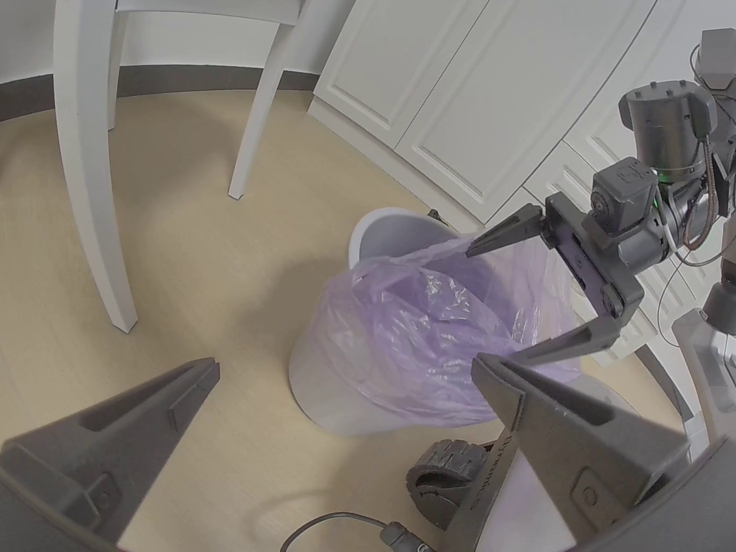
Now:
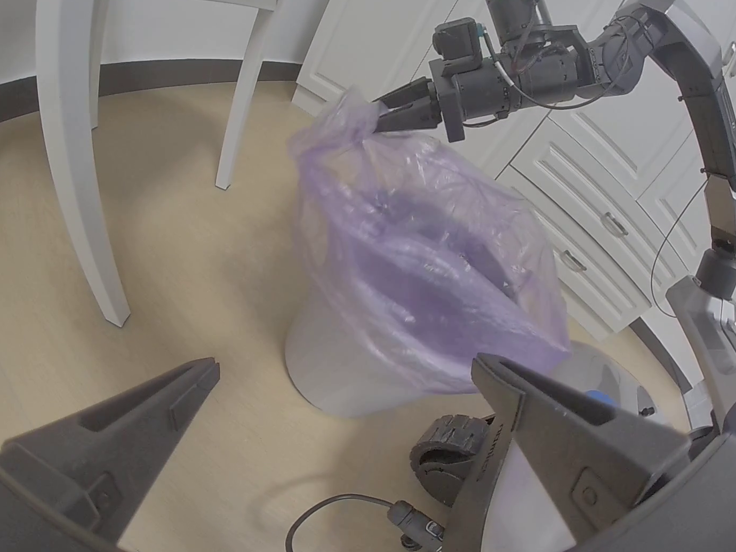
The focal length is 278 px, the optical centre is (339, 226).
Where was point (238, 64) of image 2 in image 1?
[257, 73]
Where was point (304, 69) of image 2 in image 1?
[322, 81]
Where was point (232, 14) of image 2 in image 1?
[253, 27]
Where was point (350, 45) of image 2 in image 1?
[368, 60]
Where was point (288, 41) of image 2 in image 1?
[306, 51]
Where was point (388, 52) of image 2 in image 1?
[405, 68]
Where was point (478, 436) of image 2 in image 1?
[475, 463]
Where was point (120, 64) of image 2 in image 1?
[139, 67]
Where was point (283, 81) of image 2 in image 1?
[300, 91]
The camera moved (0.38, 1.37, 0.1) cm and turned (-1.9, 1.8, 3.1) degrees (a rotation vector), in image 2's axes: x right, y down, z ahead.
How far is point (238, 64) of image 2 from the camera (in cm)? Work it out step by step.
Same point in image 1: (257, 73)
Lens distortion: too large to triangulate
Depth ≈ 94.1 cm
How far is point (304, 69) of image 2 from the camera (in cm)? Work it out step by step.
Same point in image 1: (322, 81)
Lens distortion: too large to triangulate
Depth ≈ 95.7 cm
